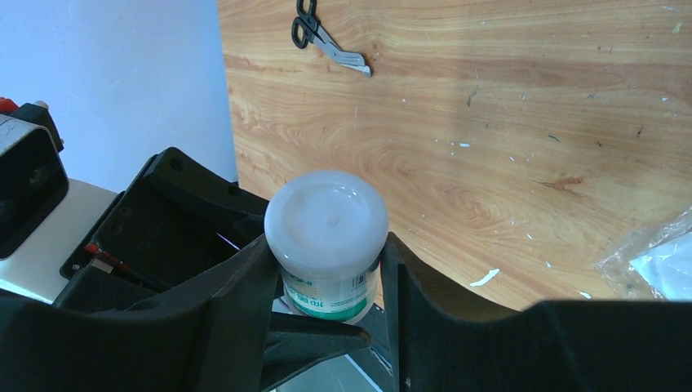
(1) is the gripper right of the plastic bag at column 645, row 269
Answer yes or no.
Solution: No
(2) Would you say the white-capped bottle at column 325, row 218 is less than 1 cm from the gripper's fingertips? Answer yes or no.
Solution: No
